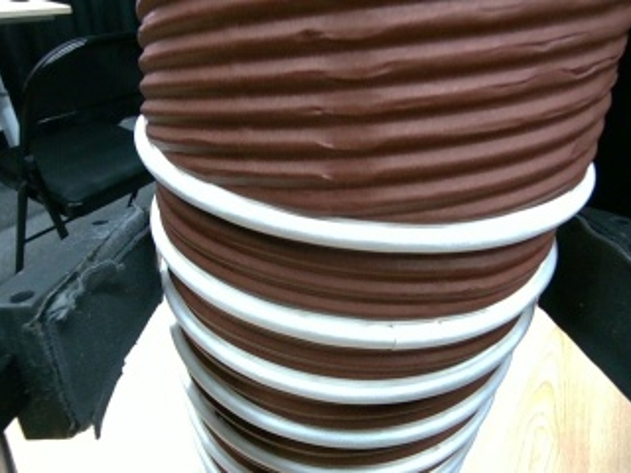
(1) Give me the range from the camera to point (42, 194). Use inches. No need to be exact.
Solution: 40 inches
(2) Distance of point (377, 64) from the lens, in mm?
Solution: 44 millimetres
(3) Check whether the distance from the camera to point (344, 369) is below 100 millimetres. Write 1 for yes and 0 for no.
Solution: 1
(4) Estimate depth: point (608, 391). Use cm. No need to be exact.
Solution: 37 centimetres
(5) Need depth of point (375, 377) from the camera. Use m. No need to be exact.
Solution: 0.06 metres
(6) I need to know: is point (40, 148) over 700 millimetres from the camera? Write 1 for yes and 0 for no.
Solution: 1
